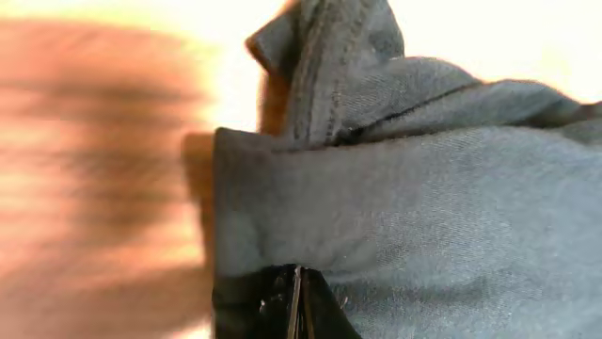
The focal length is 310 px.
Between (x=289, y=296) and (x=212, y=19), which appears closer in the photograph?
(x=289, y=296)

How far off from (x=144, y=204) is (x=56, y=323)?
0.042 metres

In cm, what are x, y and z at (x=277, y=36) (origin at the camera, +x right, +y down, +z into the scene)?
(-0.8, -4.3, 9.9)

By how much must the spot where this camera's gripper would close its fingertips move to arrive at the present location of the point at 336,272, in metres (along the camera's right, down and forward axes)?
(0.013, 0.001, 0.010)

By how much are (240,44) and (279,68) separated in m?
0.014

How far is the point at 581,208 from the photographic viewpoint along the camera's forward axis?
14.3 cm

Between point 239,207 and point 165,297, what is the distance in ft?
0.125

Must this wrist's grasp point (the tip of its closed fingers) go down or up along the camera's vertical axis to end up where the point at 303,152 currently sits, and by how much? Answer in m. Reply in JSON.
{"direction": "up", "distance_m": 0.040}

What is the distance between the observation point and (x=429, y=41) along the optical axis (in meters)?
0.115

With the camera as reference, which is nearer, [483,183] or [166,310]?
[166,310]

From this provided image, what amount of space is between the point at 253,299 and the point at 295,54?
81mm

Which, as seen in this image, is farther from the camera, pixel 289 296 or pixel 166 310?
pixel 166 310

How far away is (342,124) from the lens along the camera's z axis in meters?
0.106

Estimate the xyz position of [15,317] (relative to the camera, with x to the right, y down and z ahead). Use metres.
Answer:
(-0.080, 0.041, 0.085)

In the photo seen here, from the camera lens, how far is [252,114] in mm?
100

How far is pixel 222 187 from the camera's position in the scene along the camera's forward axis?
0.310 feet

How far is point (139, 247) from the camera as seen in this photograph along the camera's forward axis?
0.306 feet

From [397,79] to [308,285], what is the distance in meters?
0.076

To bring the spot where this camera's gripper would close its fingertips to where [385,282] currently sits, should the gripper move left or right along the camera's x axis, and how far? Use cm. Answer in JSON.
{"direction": "right", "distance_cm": 3.1}

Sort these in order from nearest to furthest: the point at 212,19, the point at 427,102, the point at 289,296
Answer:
1. the point at 289,296
2. the point at 212,19
3. the point at 427,102

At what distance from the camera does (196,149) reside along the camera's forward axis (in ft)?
0.314

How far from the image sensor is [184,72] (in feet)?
0.302

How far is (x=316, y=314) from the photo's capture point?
0.062 metres

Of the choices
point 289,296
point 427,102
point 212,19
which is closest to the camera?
point 289,296

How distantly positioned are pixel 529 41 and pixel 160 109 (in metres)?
0.152

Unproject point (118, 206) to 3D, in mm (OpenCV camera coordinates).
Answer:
(-55, 11, 90)

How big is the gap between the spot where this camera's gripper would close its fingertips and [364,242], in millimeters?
26
